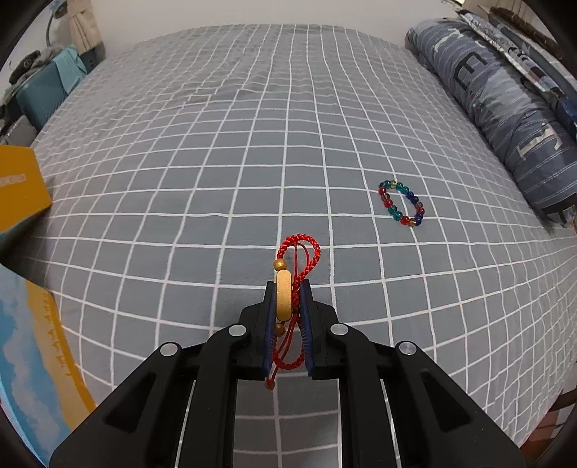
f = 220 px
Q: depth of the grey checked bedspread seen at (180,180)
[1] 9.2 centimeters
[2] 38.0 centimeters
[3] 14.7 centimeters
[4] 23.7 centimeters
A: [4] 23.7 centimeters
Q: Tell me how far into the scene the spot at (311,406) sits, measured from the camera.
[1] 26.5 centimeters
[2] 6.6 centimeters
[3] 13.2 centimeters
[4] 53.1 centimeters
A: [3] 13.2 centimeters
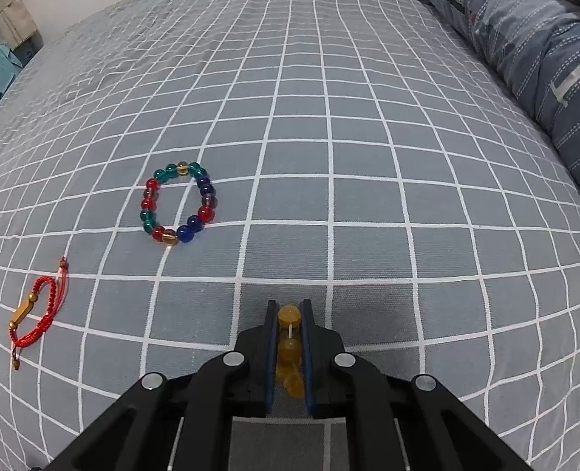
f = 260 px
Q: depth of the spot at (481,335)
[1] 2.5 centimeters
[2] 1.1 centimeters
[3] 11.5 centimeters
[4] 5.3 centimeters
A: [3] 11.5 centimeters
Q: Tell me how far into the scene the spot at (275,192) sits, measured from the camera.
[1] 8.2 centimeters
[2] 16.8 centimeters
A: [2] 16.8 centimeters
